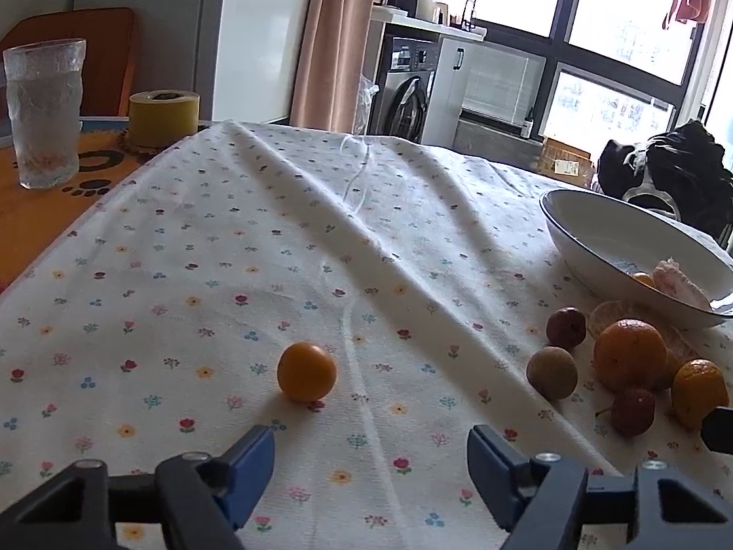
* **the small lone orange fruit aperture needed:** 2.6 cm
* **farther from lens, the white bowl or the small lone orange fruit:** The white bowl
